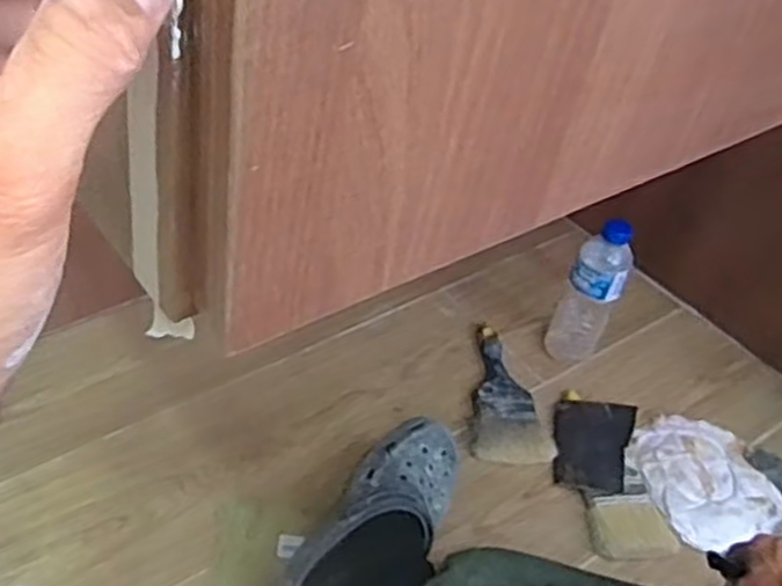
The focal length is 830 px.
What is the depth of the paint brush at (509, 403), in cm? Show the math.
Edge pixels: (491, 327), (490, 462)
Real size parallel to the image plane: about 17.1 cm
Size in pixels = sqrt((491 - 490)^2 + (462 - 327)^2) = 135 px
Depth = focal length * real size / size in pixels = 830 * 17.1 / 135 = 105.1 cm
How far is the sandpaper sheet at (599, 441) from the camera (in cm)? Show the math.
Edge pixels: (594, 401), (594, 497)
Real size parallel to the image plane: about 11.4 cm
Size in pixels = 497 - 401 = 96 px
Depth = focal length * real size / size in pixels = 830 * 11.4 / 96 = 98.6 cm
